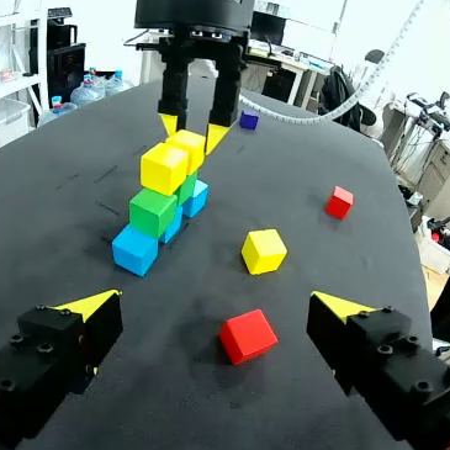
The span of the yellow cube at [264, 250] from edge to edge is 1.7 inches.
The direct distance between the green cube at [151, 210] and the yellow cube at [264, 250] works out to 4.2 inches.
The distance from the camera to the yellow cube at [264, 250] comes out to 9.1 inches.
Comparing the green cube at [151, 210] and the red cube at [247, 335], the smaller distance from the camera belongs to the red cube.
